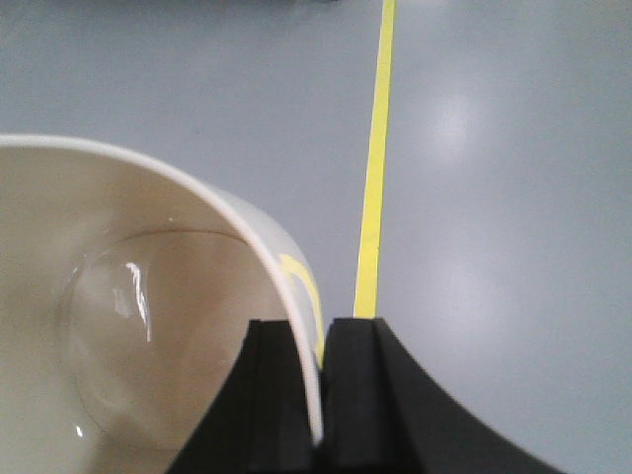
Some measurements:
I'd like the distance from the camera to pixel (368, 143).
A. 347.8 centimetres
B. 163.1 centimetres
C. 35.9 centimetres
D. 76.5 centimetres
B
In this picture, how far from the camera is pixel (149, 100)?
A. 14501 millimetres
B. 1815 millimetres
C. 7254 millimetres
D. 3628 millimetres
B
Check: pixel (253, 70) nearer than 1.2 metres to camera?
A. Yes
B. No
B
